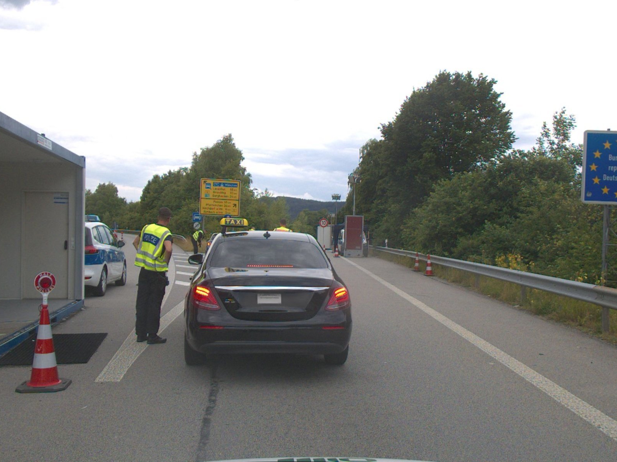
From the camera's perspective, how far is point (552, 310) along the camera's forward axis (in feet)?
39.8

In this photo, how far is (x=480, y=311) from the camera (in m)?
12.5

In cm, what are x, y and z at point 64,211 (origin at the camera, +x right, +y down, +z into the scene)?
(-474, -36, 1201)

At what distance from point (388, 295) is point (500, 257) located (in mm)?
4721

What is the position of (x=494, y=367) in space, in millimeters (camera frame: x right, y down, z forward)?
(2127, 1492, 7179)

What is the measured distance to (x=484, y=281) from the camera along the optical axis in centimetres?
1782

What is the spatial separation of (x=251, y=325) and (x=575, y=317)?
7829 millimetres

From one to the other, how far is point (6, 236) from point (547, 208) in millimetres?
15262

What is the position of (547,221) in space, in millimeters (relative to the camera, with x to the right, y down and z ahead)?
(7594, -292, 20019)

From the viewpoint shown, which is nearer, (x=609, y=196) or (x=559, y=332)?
(x=559, y=332)

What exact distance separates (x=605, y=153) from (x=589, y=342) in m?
5.82

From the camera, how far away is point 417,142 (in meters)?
41.7

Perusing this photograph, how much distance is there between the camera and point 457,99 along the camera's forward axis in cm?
4247

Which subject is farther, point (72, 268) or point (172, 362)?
point (72, 268)

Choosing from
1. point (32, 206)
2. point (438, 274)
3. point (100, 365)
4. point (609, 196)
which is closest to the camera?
point (100, 365)

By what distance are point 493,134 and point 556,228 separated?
23.2m

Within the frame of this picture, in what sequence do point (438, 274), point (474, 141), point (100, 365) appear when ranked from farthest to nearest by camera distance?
point (474, 141), point (438, 274), point (100, 365)

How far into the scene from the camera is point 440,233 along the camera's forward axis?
82.6ft

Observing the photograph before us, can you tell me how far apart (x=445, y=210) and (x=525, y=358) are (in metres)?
18.0

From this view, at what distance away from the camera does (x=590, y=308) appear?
11.3 meters

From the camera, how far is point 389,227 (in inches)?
1863

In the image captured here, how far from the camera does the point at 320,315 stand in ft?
20.2

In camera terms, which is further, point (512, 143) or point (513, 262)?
point (512, 143)
